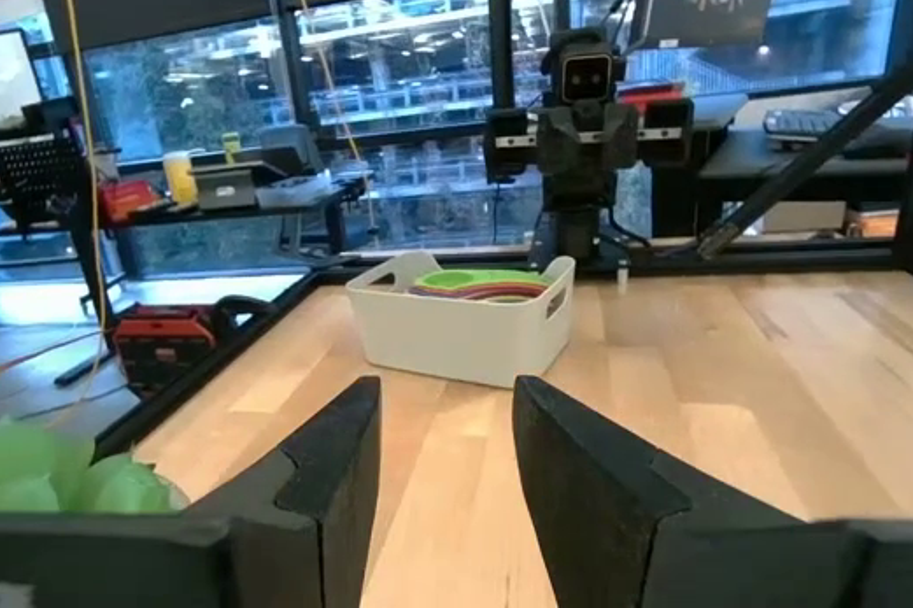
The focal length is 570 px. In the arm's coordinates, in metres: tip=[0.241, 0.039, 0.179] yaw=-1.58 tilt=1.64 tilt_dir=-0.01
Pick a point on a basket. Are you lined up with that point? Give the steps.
Basket: at (475, 342)
Going straight down, the gripper lands: below the picture
Error right in the picture ≈ 0.047 m
Error up in the picture ≈ 0.352 m
Picture right, in the arm's axes = (cos(yaw), sin(yaw)) = (cos(-1.58), sin(-1.58)) = (-0.009, -1.000)
Picture up, in the arm's axes = (-sin(yaw), cos(yaw)) = (1.000, -0.009)
Move = error right · picture right + error up · picture up = 0.047 · (-0.009, -1.000) + 0.352 · (1.000, -0.009) = (0.352, -0.050) m
Target = tip + move = (0.241, 0.039) + (0.352, -0.050) = (0.593, -0.011) m
Length of the move = √(0.352² + (-0.050)²) = 0.356 m
Lined up (within 0.02 m)? 0.356 ≥ 0.02, so no
